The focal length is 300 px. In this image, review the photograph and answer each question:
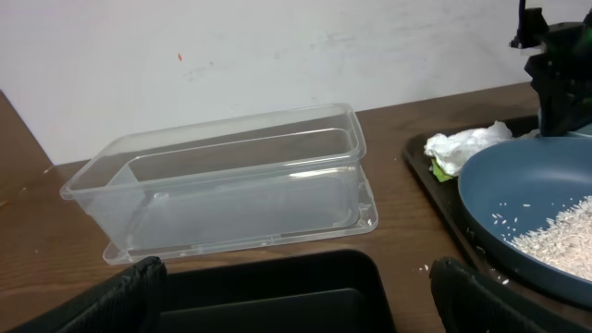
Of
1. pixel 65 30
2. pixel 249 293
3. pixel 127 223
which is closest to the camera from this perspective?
pixel 249 293

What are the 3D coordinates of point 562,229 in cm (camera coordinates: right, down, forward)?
(24.3, 5.8, 27.3)

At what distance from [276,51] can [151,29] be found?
21.9 cm

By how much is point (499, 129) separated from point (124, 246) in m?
0.49

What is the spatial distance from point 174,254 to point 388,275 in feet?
0.77

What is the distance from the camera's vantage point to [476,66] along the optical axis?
0.57 meters

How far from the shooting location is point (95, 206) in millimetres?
308

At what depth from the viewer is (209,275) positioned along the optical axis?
26.4 centimetres

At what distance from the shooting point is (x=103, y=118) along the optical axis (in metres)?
0.59

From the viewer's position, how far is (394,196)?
14.55 inches

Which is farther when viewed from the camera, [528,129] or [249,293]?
[528,129]

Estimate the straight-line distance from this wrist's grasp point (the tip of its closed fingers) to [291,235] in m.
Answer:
0.24

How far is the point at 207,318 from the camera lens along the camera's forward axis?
0.876 ft

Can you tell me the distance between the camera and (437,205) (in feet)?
1.08

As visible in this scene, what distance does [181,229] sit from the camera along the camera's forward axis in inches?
13.39

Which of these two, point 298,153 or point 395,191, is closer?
point 395,191

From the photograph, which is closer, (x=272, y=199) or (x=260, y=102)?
(x=272, y=199)

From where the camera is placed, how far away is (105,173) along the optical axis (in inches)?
14.31

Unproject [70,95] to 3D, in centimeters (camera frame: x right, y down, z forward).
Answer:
(-43.5, -13.6, 56.8)

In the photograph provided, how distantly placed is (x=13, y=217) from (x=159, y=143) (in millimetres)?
315

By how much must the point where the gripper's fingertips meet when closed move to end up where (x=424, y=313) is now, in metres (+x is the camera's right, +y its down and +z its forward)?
(0.102, 0.084, 0.145)

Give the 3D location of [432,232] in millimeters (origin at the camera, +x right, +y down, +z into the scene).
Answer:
(139, 68, 311)

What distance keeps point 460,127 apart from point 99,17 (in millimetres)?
628

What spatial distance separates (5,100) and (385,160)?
27.65 inches

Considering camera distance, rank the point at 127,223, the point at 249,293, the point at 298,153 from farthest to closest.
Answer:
the point at 298,153 → the point at 127,223 → the point at 249,293

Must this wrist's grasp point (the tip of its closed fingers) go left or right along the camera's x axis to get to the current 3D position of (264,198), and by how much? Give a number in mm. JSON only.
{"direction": "left", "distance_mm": 34}

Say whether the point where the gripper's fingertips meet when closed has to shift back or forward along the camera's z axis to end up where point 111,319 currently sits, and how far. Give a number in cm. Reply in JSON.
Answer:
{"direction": "back", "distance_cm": 2.3}
